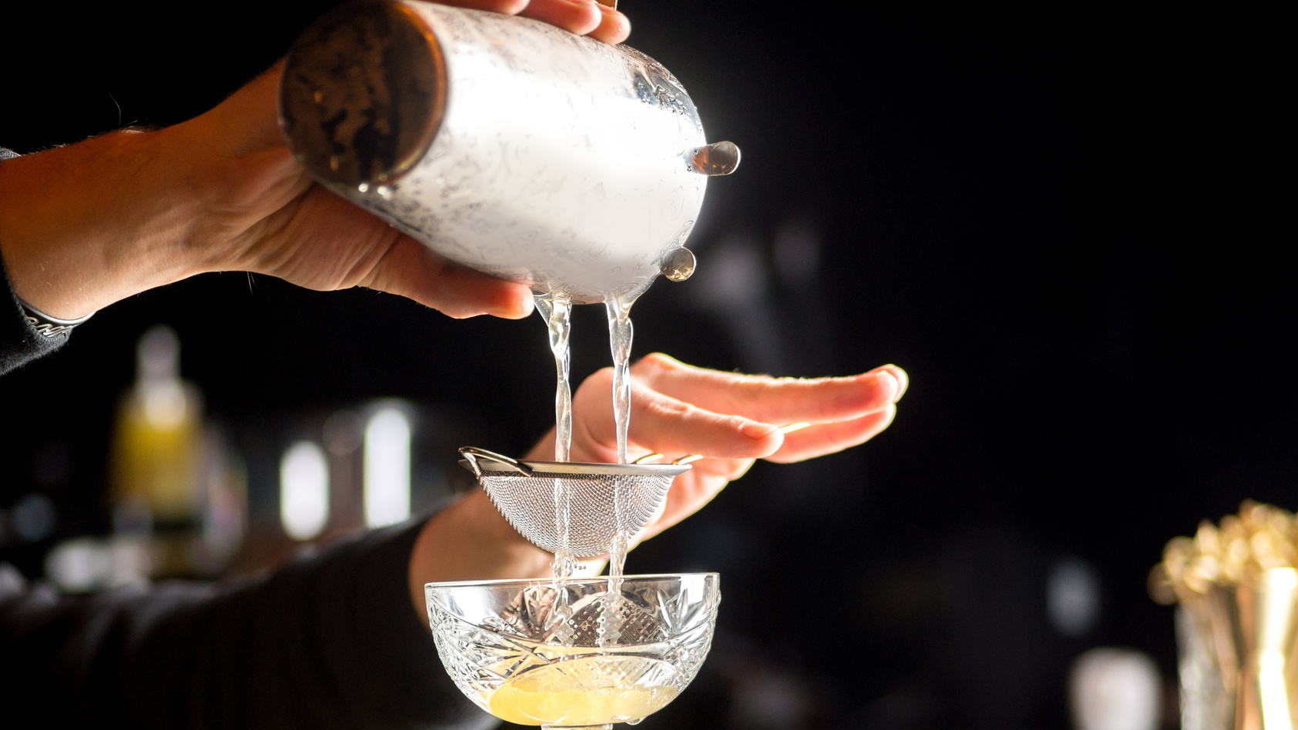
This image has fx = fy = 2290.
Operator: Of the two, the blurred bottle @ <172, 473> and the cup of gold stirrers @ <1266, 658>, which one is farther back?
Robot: The blurred bottle.
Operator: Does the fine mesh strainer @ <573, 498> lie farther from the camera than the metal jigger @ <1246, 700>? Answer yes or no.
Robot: No.
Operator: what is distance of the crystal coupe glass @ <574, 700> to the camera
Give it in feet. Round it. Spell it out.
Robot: Three feet.
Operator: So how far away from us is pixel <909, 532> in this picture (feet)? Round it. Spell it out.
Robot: Eight feet.
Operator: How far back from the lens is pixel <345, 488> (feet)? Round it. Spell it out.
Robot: Eight feet.
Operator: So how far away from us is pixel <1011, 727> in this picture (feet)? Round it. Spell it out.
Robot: Eight feet.
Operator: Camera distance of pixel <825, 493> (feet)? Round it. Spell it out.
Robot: Eight feet.
